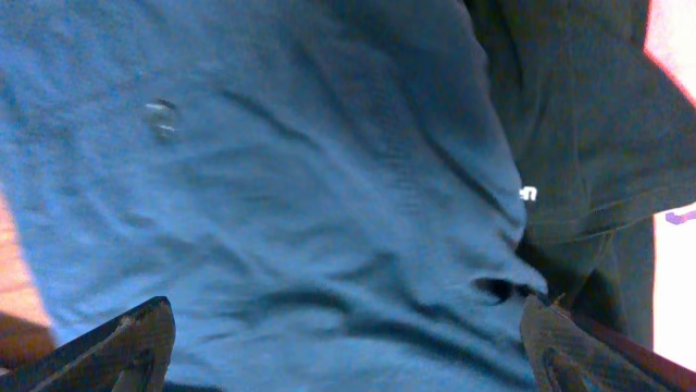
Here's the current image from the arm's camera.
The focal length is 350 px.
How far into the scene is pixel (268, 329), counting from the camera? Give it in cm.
20.4cm
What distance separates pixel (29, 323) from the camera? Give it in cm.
21.9cm
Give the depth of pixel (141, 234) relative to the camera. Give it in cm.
20.1cm
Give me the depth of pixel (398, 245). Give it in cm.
19.5cm
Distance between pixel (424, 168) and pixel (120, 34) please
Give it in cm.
18.2cm
